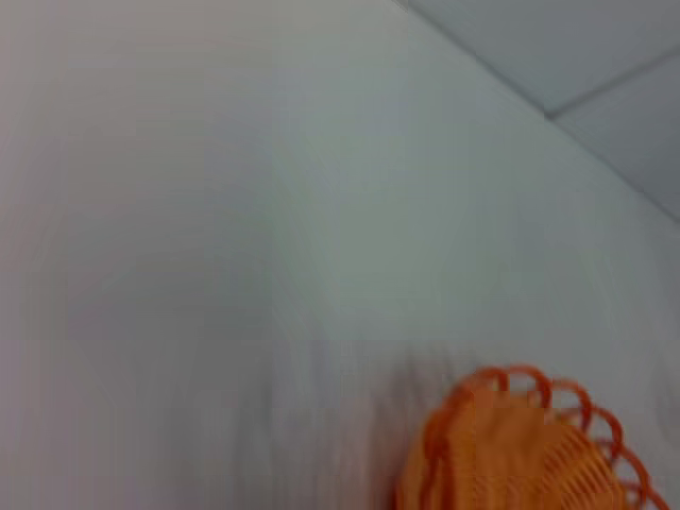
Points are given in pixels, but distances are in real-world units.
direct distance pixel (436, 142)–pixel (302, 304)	6 inches
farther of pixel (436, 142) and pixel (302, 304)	Pixel (436, 142)
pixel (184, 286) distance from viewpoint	7 inches
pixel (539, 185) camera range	17 inches
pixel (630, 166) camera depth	23 inches
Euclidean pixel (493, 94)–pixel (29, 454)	15 inches
